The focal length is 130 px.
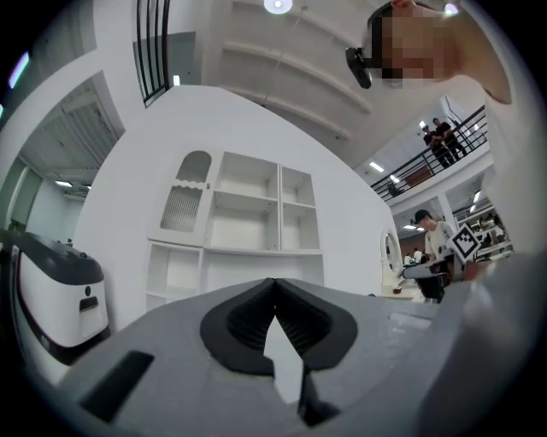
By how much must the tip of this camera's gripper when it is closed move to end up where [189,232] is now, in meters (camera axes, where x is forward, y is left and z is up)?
(0.450, 0.421, -0.026)

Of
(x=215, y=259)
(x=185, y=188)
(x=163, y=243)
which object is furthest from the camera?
(x=215, y=259)

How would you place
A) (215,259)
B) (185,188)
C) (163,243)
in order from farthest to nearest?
(215,259), (185,188), (163,243)

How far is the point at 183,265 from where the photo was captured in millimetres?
707

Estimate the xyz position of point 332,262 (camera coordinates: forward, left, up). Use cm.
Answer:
(107.8, -53.4, -42.1)

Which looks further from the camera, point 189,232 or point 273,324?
point 273,324

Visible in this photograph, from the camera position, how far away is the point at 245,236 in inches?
35.27

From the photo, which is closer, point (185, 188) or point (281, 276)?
point (185, 188)

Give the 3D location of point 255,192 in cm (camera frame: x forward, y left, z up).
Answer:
(104.6, 15.7, 19.8)

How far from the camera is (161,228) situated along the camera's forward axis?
519 mm

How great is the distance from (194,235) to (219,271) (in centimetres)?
33.8

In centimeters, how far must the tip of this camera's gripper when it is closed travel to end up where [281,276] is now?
87.3

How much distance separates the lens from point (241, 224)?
0.92 m

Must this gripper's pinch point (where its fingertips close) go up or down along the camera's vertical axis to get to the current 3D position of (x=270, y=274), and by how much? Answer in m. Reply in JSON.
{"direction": "down", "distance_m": 0.361}

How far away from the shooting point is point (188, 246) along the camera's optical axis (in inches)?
21.65

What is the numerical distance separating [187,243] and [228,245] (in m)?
0.32

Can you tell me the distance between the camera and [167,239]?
1.687 ft

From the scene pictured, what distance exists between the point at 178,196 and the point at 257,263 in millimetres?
653

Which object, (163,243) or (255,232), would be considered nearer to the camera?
(163,243)

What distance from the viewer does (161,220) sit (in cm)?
52.7

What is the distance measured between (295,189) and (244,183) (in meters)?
0.48

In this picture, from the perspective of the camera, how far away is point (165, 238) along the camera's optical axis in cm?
51.0

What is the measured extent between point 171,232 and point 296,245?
2.770ft

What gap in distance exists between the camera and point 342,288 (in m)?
1.02

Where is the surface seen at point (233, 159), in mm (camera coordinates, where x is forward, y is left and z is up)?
(870, 294, 417)

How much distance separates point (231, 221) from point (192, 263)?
15.26 inches
